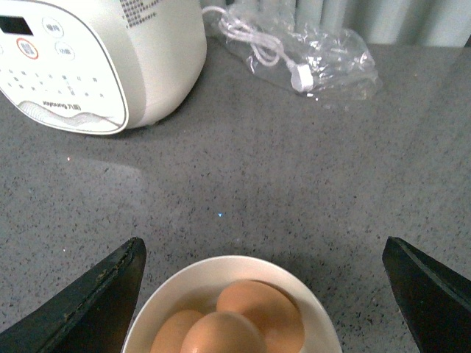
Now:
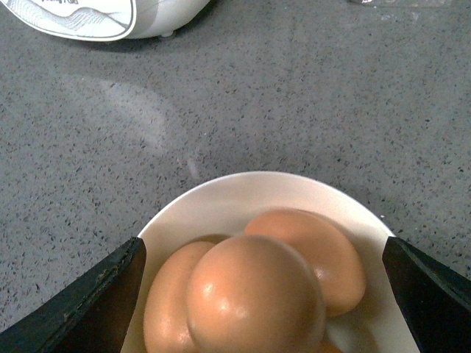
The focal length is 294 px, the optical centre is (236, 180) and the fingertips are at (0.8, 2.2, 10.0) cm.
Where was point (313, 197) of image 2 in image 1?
[266, 274]
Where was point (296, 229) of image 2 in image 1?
[255, 298]
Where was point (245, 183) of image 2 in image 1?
[217, 266]
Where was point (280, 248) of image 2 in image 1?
[239, 322]
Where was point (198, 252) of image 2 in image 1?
[185, 321]
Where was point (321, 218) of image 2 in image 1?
[272, 288]
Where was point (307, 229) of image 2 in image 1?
[262, 298]
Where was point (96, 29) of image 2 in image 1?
[93, 126]
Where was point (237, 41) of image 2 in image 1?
[209, 129]
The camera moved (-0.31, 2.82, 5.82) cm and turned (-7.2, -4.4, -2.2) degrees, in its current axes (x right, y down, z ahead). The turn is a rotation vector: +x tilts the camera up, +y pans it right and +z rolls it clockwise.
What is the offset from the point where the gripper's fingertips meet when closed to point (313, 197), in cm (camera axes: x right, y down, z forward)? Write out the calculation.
In image 1: (266, 274)
Lens distortion: small
With the camera's turn undone = (266, 274) rotated by (7.2, 4.4, 2.2) degrees = (285, 237)
Shift in y = 237 − 197 = 40 px
Pixels from centre = 237 − 180 = 57 px
Depth = (focal length × move down − pixels from centre × move ahead) ÷ shift = (294 × 2.82 − 57 × 5.82) ÷ 40 = (829.08 − 331.74) ÷ 40 = 497.34 ÷ 40 = 12.4 cm
Right of the camera = (x − centre x) × depth ÷ focal length = (313 − 236) × 12.4 ÷ 294 = 3.2 cm
Down from the camera = (y − centre y) × depth ÷ focal length = (197 − 180) × 12.4 ÷ 294 = 0.7 cm
From the fingertips = (right, down, depth) − fingertips = (3.2, 0.7, 12.4) − (0.8, 2.2, 10.0) = (2.4, -1.5, 2.4) cm
Between the fingers? no
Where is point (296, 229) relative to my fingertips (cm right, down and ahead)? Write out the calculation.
In image 1: (255, 298)
Lens distortion: small
With the camera's turn undone = (255, 298) rotated by (7.2, 4.4, 2.2) degrees = (273, 259)
Shift in y = 259 − 229 = 30 px
Pixels from centre = 259 − 180 = 79 px
Depth = (focal length × move down − pixels from centre × move ahead) ÷ shift = (294 × 2.82 − 79 × 5.82) ÷ 30 = (829.08 − 459.78) ÷ 30 = 369.3 ÷ 30 = 12.3 cm
Right of the camera = (x − centre x) × depth ÷ focal length = (296 − 236) × 12.3 ÷ 294 = 2.5 cm
Down from the camera = (y − centre y) × depth ÷ focal length = (229 − 180) × 12.3 ÷ 294 = 2.1 cm
From the fingertips = (right, down, depth) − fingertips = (2.5, 2.1, 12.3) − (0.8, 2.2, 10.0) = (1.7, -0.1, 2.3) cm
Between the fingers? no
